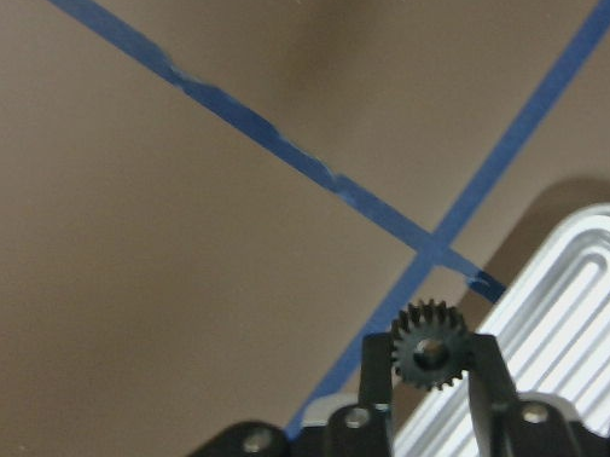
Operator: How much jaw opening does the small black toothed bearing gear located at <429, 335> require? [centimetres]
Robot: roughly 2.0 cm
